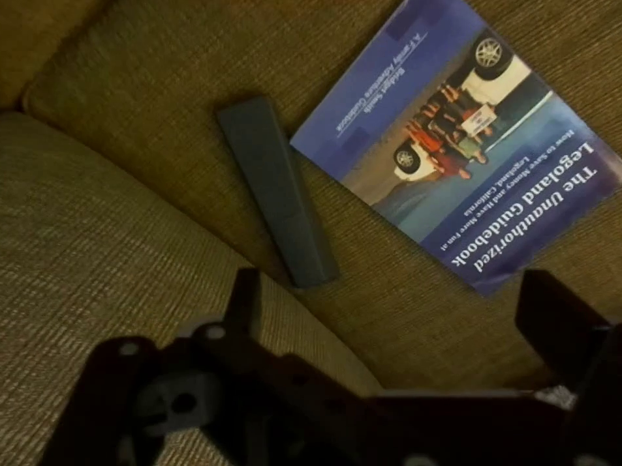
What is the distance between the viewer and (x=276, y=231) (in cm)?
39.7

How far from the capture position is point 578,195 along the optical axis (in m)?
0.40

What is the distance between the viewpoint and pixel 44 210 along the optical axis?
29.5cm

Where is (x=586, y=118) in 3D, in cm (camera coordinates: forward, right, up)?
(37.5, 21.1, 8.8)

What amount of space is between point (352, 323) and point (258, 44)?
263mm

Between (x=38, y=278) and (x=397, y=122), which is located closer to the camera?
(x=38, y=278)

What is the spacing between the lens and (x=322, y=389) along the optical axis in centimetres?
8.8

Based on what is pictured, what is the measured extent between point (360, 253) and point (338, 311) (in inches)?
2.61

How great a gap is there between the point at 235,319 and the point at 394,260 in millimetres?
317

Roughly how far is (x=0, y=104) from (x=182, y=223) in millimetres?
166

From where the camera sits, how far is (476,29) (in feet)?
1.12

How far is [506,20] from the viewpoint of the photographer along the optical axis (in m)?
0.34

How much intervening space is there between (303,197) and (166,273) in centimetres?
12.8

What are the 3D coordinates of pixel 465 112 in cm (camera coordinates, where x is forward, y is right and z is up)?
(36.5, 11.6, 9.1)

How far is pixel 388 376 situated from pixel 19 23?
443mm

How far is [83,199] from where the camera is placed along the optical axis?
0.32 m

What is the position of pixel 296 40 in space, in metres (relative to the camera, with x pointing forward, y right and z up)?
(0.347, -0.011, 0.139)

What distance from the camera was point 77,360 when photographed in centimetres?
25.0

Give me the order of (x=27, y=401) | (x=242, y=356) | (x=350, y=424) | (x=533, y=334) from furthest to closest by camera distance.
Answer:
1. (x=27, y=401)
2. (x=533, y=334)
3. (x=242, y=356)
4. (x=350, y=424)

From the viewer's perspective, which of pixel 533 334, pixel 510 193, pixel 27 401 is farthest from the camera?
pixel 510 193

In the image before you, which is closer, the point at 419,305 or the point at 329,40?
the point at 329,40

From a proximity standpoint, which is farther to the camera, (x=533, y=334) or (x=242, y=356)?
(x=533, y=334)

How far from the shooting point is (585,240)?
42.1 centimetres
